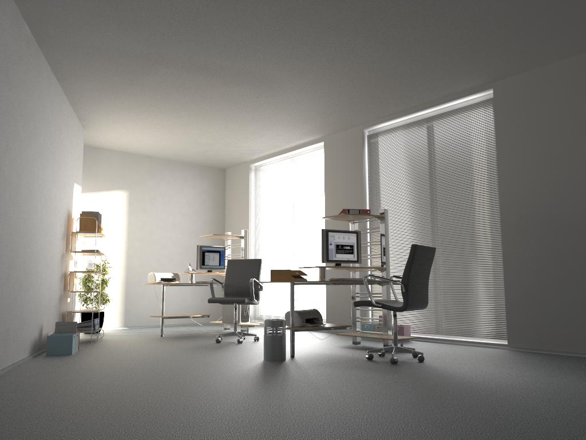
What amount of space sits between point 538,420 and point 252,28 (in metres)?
3.77

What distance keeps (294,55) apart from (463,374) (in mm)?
3363

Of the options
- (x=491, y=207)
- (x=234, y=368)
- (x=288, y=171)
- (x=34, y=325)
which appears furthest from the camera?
(x=288, y=171)

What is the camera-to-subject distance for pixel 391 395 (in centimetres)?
319

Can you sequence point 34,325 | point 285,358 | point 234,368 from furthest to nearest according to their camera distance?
point 34,325 > point 285,358 > point 234,368

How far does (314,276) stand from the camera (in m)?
8.13

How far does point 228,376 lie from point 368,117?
4363mm

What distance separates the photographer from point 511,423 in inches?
99.4

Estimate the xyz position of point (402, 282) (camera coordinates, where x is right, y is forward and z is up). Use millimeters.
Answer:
(976, 4519, -553)

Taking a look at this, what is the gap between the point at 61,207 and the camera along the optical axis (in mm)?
6122

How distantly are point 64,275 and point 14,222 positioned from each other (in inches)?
88.8

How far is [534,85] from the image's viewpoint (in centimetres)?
547

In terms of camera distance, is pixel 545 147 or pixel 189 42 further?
pixel 545 147

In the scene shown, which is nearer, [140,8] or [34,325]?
[140,8]

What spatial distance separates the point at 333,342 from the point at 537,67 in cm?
384

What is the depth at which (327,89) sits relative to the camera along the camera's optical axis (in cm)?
600

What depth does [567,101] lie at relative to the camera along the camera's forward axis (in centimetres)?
519

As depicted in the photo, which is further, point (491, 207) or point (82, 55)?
point (491, 207)

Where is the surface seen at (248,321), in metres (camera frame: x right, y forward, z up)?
(-0.66, 7.51, -1.50)

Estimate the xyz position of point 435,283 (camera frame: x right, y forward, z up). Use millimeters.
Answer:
(1766, 6279, -789)

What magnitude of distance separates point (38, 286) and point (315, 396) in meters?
3.38

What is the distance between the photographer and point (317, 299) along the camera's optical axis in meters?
8.02

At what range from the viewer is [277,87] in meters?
5.95
